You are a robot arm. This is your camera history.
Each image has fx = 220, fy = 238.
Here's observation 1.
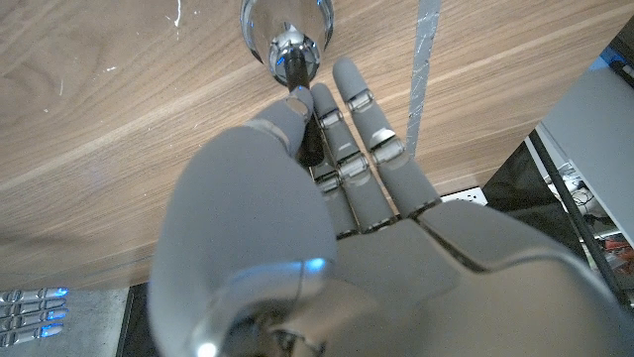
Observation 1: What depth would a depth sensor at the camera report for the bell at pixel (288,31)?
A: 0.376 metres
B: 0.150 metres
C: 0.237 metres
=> B: 0.150 metres
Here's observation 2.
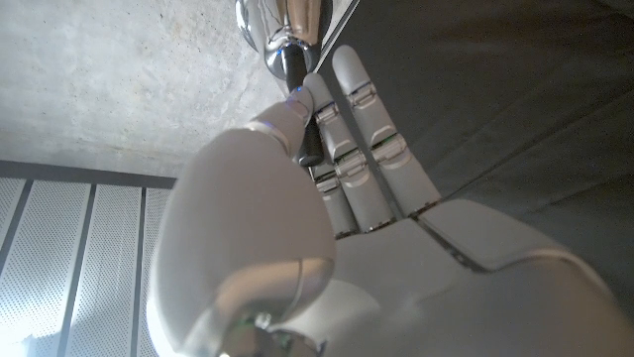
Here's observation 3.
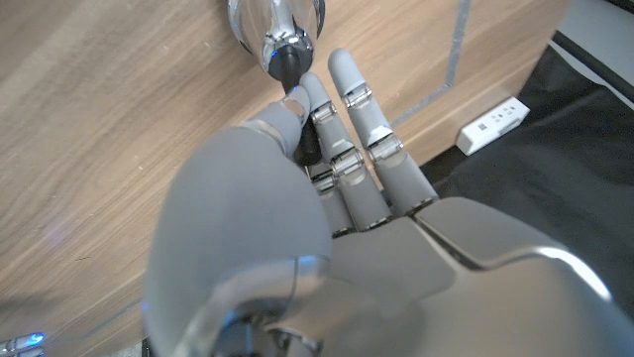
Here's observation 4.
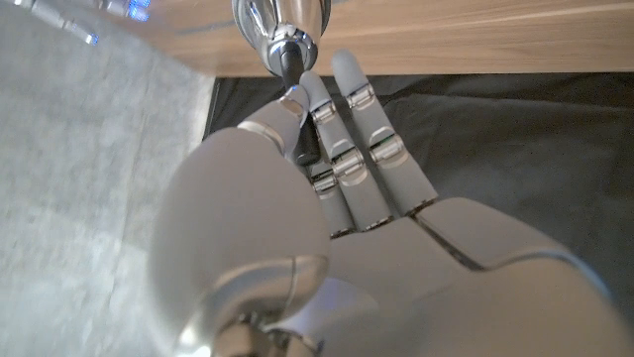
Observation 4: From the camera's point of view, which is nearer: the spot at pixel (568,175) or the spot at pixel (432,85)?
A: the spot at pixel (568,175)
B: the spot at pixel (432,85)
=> A: the spot at pixel (568,175)
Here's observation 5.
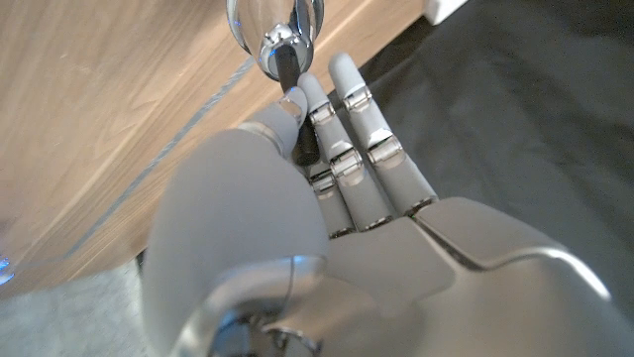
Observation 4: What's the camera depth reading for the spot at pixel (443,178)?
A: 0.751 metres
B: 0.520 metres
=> B: 0.520 metres
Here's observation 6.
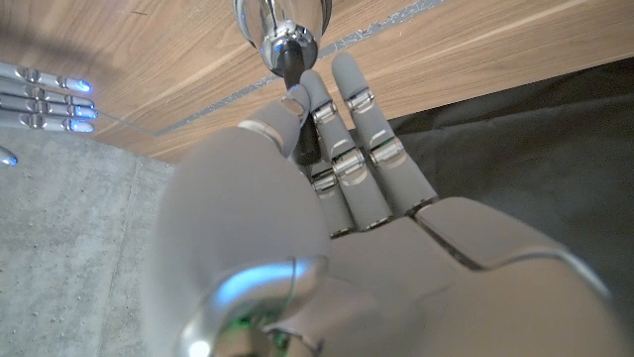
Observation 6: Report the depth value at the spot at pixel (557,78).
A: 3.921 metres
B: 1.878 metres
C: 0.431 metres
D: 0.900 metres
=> C: 0.431 metres
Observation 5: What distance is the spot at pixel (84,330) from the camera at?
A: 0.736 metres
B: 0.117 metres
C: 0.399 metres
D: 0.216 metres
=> A: 0.736 metres
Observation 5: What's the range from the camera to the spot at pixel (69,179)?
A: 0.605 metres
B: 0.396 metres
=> B: 0.396 metres
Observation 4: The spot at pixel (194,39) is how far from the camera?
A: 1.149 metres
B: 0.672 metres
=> B: 0.672 metres
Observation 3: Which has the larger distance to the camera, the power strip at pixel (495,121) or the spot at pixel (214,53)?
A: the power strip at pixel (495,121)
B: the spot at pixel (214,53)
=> A: the power strip at pixel (495,121)
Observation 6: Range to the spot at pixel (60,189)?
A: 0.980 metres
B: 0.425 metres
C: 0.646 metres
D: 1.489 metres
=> C: 0.646 metres
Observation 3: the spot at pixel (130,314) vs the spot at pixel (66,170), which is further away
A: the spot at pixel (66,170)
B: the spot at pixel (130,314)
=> B: the spot at pixel (130,314)
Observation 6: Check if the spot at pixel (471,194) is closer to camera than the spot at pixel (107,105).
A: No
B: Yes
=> B: Yes
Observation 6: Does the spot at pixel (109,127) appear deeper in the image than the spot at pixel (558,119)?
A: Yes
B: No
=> A: Yes
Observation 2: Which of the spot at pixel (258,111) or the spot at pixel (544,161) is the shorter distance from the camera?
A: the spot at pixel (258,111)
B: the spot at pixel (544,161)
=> B: the spot at pixel (544,161)
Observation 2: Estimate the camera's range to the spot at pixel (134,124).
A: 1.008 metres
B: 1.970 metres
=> A: 1.008 metres
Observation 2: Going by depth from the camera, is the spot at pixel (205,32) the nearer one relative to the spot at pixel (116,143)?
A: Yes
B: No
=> A: Yes
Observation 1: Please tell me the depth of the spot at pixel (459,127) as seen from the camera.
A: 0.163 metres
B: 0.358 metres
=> B: 0.358 metres
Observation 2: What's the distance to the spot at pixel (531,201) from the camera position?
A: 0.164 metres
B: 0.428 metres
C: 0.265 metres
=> B: 0.428 metres
